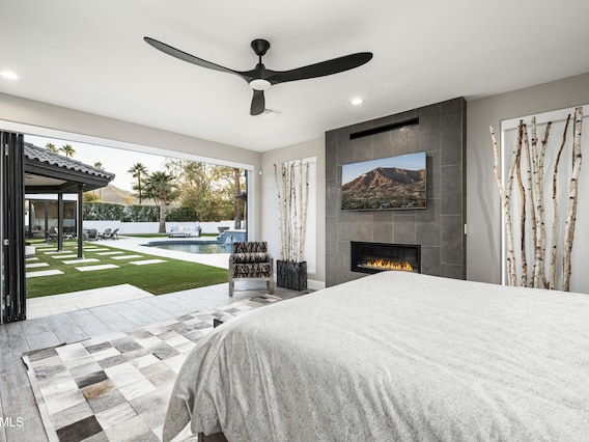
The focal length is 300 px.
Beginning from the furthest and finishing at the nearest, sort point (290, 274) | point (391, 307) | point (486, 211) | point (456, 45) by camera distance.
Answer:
1. point (290, 274)
2. point (486, 211)
3. point (456, 45)
4. point (391, 307)

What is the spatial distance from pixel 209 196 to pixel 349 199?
14.3 meters

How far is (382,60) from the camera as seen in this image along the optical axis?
2.83 meters

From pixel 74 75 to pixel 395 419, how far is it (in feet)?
12.6

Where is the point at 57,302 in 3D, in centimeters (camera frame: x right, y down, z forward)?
(-343, 118, 422)

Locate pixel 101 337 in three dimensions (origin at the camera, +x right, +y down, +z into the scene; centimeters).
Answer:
(-197, 119, 298)

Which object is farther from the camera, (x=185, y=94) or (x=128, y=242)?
(x=128, y=242)

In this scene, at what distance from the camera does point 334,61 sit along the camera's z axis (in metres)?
2.19

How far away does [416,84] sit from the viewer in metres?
3.34

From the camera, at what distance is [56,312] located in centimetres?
376

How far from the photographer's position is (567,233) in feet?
10.1

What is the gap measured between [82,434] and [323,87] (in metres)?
3.52

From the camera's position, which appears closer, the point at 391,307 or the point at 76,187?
the point at 391,307

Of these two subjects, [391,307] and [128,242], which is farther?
[128,242]

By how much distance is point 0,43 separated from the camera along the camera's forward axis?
94.5 inches

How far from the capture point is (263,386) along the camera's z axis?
1107mm

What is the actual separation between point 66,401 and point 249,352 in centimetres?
165

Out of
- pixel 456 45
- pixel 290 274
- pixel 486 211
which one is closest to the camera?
pixel 456 45

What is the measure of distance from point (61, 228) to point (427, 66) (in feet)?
37.0

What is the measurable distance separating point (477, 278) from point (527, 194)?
43.0 inches

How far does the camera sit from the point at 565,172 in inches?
129

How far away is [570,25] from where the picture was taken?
2.39m

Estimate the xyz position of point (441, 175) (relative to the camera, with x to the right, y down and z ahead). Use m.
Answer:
(1.82, -0.56, 3.85)
